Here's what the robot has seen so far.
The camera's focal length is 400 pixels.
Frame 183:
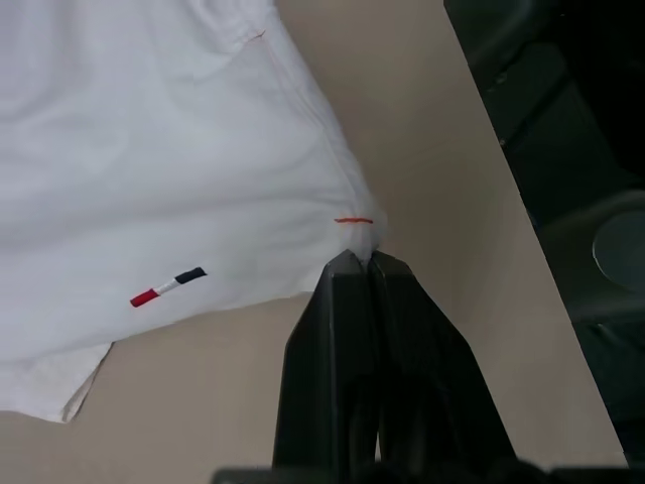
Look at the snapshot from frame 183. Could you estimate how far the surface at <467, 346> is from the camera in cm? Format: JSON {"estimate_cm": 6.7}
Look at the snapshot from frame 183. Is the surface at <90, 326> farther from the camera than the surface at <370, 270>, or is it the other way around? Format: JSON {"estimate": "surface at <90, 326>"}
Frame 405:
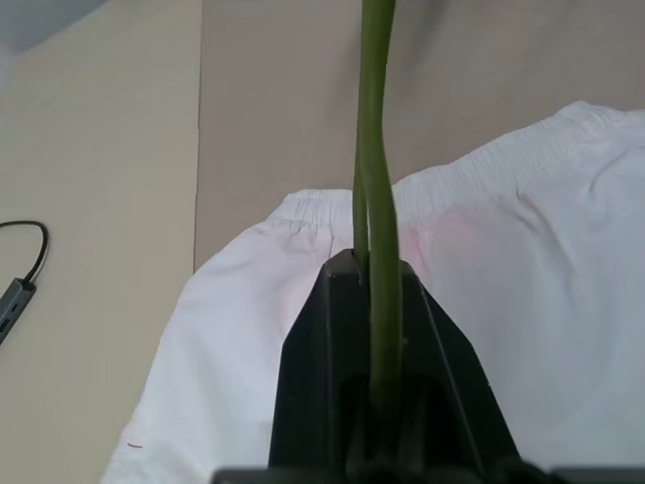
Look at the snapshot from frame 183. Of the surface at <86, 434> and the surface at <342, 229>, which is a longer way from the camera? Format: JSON {"estimate": "surface at <86, 434>"}
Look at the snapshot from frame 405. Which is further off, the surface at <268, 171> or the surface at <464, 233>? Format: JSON {"estimate": "surface at <268, 171>"}
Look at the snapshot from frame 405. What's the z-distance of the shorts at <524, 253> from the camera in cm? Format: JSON {"estimate_cm": 21.2}
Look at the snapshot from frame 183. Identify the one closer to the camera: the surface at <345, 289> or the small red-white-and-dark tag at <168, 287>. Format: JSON {"estimate": "surface at <345, 289>"}
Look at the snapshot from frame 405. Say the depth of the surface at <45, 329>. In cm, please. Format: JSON {"estimate_cm": 38.4}
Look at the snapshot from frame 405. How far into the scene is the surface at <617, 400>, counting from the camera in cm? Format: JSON {"estimate_cm": 18.0}
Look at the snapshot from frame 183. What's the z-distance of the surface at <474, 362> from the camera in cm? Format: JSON {"estimate_cm": 6.4}
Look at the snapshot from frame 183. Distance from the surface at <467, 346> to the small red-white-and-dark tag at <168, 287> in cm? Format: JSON {"estimate_cm": 14.7}
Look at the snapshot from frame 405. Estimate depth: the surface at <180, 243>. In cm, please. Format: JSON {"estimate_cm": 34.5}
